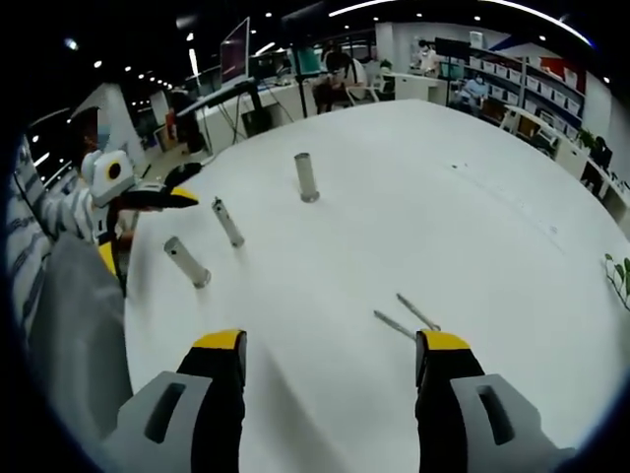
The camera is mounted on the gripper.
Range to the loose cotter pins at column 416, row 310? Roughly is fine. 16 cm
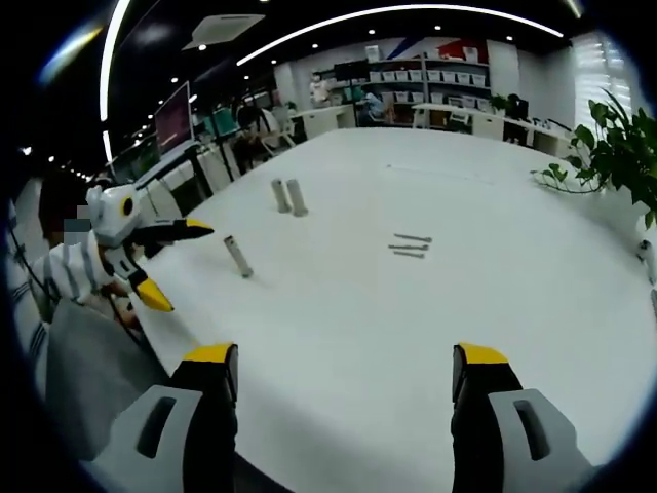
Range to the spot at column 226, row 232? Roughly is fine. 38 cm
